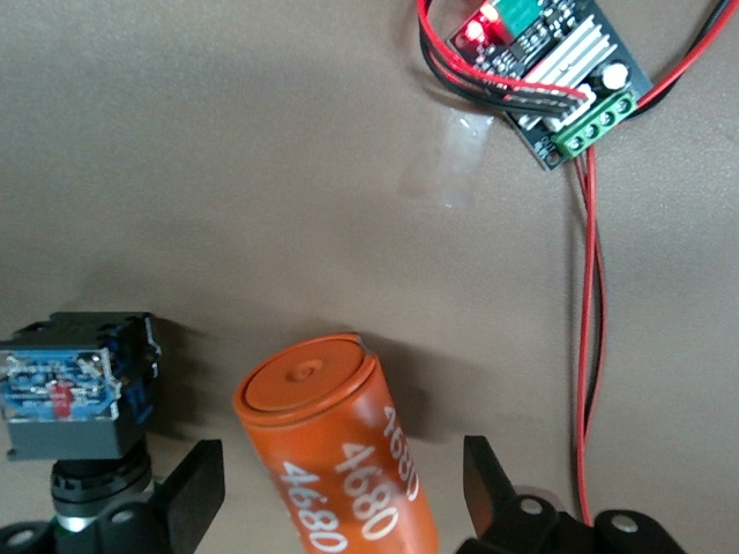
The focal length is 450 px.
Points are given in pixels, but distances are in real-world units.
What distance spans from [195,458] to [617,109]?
16.1 cm

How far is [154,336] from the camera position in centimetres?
15.7

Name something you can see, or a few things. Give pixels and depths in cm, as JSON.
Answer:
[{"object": "button", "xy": [69, 387], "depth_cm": 13.2}]

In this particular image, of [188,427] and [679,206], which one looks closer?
[679,206]

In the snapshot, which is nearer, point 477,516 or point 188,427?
point 477,516

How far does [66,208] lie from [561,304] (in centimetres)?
16.6

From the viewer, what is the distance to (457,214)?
14.4cm

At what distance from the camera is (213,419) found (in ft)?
0.551

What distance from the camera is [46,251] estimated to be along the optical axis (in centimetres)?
14.6

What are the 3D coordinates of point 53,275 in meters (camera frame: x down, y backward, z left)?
(-0.002, -0.149, 0.107)

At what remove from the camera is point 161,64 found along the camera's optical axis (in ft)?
0.420

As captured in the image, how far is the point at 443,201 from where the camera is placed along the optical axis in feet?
0.467

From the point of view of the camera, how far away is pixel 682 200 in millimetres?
143

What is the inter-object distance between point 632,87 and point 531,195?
4.0 centimetres

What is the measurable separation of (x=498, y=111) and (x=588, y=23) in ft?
0.101

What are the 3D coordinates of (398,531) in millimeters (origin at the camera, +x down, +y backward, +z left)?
(78, -139, -8)

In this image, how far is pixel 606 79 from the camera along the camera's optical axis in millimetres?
119

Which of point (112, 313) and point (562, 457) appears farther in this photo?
point (562, 457)
